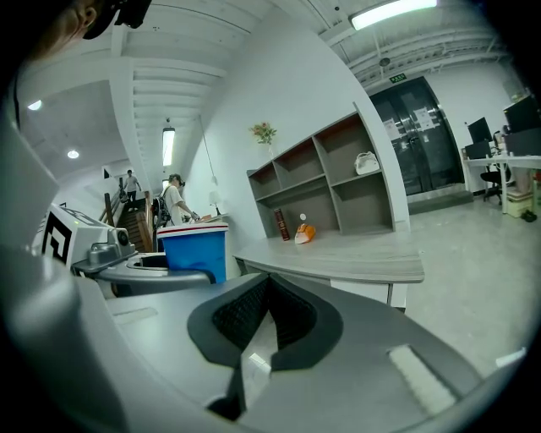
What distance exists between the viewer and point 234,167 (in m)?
1.369

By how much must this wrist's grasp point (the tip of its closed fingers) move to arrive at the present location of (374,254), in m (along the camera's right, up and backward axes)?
(0.377, -0.093, -0.270)

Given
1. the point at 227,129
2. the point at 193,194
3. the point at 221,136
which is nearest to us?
the point at 227,129

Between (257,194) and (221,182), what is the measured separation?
0.863 m

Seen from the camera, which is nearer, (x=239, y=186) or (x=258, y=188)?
(x=258, y=188)

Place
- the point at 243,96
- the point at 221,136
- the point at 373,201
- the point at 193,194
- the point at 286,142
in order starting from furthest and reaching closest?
the point at 193,194 > the point at 221,136 > the point at 243,96 > the point at 286,142 > the point at 373,201

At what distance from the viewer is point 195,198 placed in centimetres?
283.1

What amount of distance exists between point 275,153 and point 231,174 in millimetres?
726

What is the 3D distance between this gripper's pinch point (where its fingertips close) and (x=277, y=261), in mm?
526

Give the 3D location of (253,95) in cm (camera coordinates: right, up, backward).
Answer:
(-16.3, 107.7, -91.0)

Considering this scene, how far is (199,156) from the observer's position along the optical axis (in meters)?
2.061

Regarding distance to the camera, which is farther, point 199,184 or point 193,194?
point 193,194

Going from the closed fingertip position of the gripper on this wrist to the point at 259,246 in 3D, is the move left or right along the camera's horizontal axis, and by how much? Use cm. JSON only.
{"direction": "left", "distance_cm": 7.6}

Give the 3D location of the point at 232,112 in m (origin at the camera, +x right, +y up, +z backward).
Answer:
(-0.430, 1.109, -1.163)

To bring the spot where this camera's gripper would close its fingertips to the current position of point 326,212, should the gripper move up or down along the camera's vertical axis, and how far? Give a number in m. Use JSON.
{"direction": "up", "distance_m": 0.059}

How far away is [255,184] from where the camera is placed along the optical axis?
42.72 inches

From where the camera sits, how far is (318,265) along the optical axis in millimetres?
452

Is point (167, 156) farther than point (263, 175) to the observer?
Yes

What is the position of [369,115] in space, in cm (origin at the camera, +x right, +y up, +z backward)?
(50.9, 50.6, -46.2)

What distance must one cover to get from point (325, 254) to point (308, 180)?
40.4cm

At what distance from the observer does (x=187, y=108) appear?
4.955 ft

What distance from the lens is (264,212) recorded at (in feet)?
3.609

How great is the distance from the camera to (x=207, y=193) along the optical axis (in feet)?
7.120

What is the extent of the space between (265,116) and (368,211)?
1.029 metres

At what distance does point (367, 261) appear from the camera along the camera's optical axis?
0.356m

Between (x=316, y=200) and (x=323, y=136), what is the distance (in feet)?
1.305

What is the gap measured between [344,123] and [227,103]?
137.5cm
